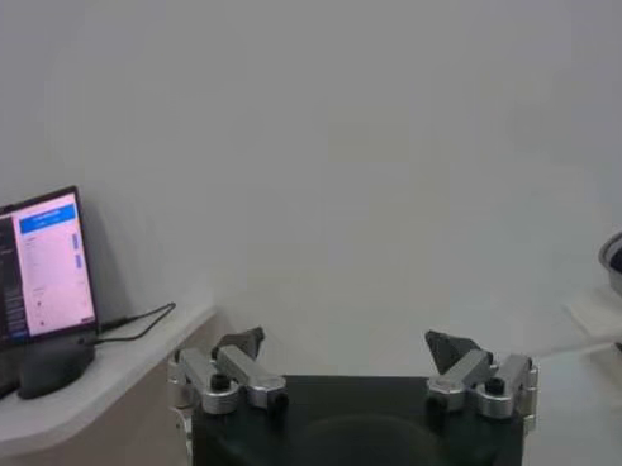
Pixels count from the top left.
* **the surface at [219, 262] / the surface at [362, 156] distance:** 29.6 centimeters.
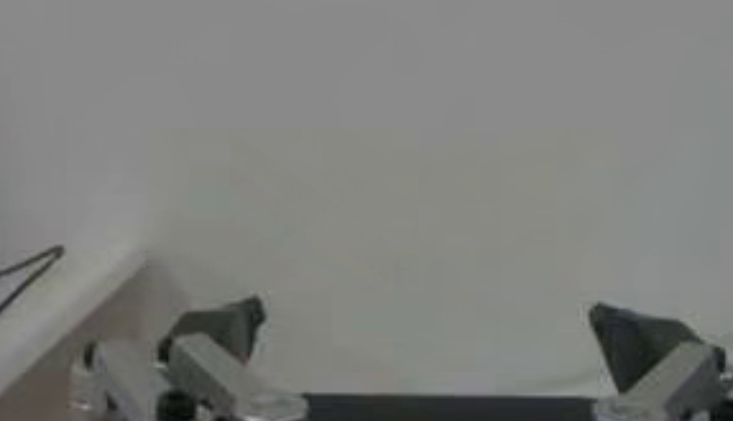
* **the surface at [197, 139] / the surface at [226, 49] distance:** 7.9 centimeters.
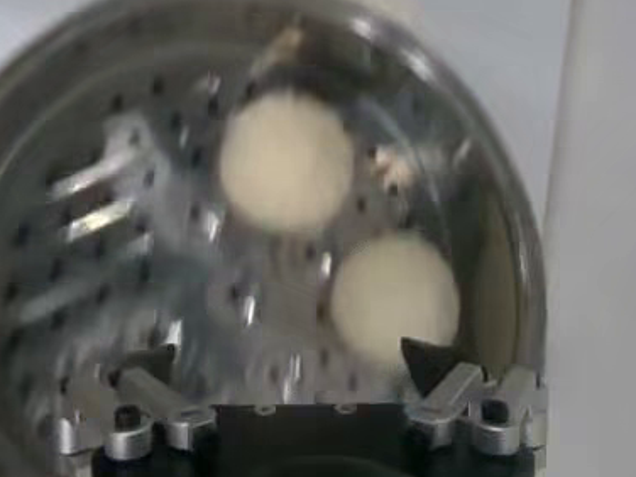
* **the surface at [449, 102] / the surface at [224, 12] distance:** 12.5 centimeters.
